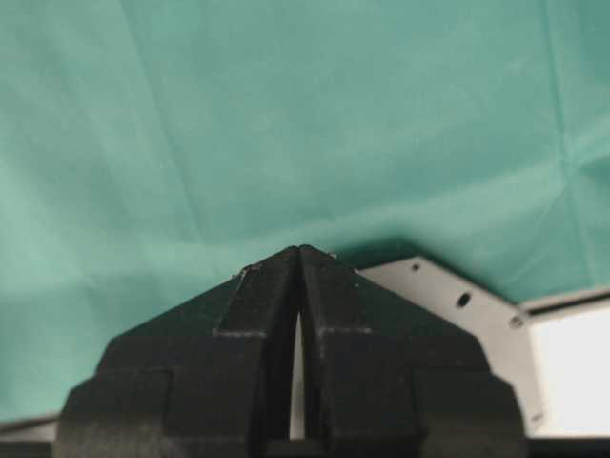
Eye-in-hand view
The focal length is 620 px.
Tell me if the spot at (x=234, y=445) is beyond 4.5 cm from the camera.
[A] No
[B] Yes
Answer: [B] Yes
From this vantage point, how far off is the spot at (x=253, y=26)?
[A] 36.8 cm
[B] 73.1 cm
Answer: [A] 36.8 cm
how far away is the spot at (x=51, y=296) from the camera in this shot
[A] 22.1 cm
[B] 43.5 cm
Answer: [B] 43.5 cm
